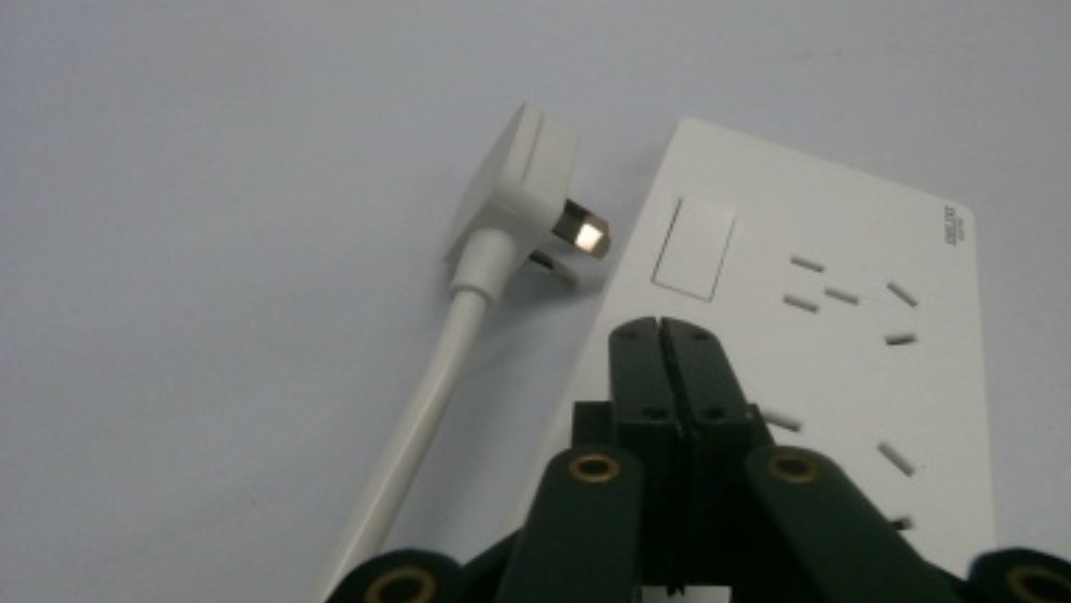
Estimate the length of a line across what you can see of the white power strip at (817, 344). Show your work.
Actual size ≈ 8.3 cm
Edge pixels: (607, 289), (982, 387)
Apparent size = √((982 - 607)² + (387 - 289)²) = 388 px
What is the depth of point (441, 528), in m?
0.124
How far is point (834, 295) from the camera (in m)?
0.139
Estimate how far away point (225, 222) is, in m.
0.159
